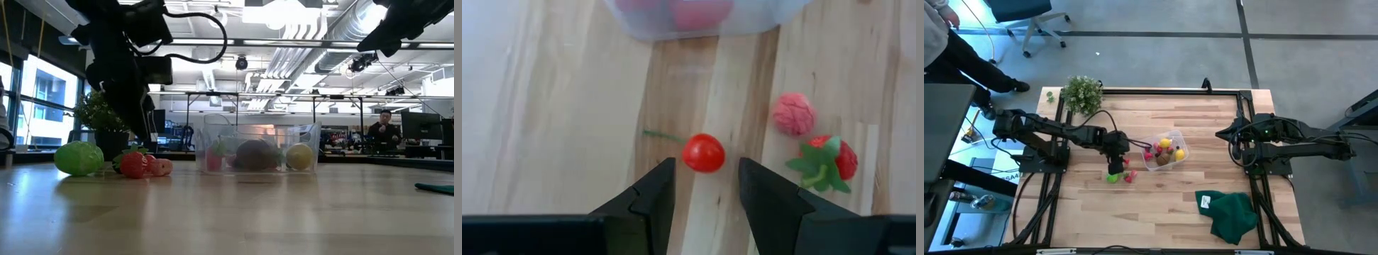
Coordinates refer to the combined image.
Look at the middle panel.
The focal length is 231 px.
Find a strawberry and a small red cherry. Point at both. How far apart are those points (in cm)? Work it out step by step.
Strawberry: at (831, 159), depth ≈ 13.2 cm
Small red cherry: at (703, 153), depth ≈ 13.3 cm
Offset across the image ≈ 7.4 cm
Depth offset = 13.3 − 13.2 = 0.1 cm
Total distance = √(offset across the image² + depth offset²) = √(7.4² + 0.1²) = 7.4 cm
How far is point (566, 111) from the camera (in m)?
0.144
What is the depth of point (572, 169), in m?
0.142
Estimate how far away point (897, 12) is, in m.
0.177
